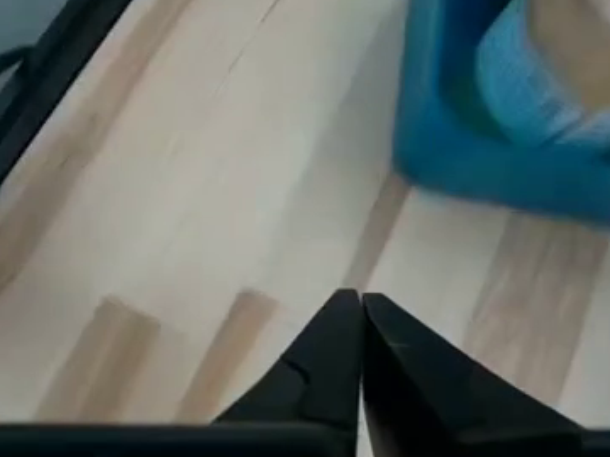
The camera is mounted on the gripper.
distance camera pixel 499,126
about 180 mm
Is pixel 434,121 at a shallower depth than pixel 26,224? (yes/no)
yes
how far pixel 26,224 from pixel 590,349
about 229 mm
